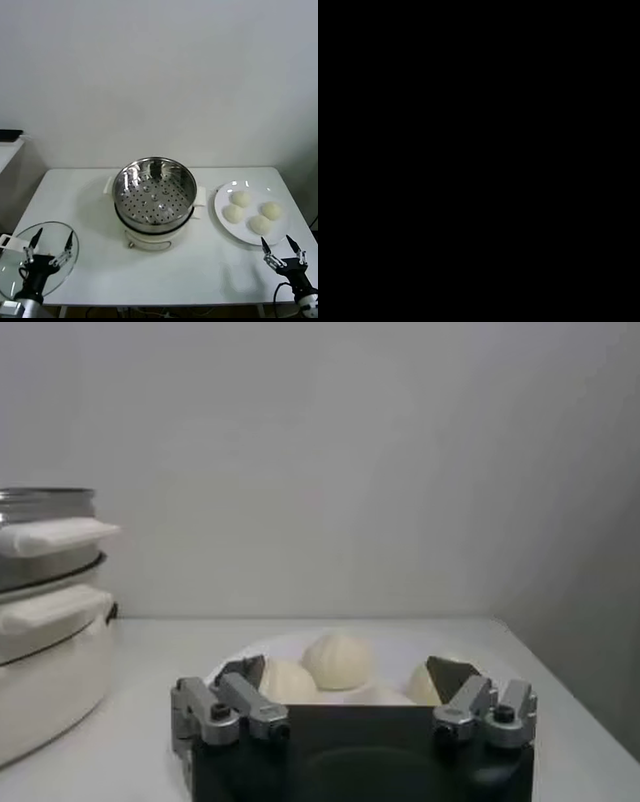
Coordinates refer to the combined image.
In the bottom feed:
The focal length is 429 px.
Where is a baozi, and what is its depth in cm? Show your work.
Pixel: (339, 660)
Edges: (302, 660), (371, 660)
Size in the image = 371 - 302 = 69 px
Physical size ≈ 7.2 cm
Depth = focal length · physical size / size in the image = 429 · 7.2 / 69 = 44.8 cm
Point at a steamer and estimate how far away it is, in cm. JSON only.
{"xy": [55, 533], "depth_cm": 31.2}
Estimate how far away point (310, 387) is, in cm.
59.3
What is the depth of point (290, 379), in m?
0.593
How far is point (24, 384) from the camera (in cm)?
62.8
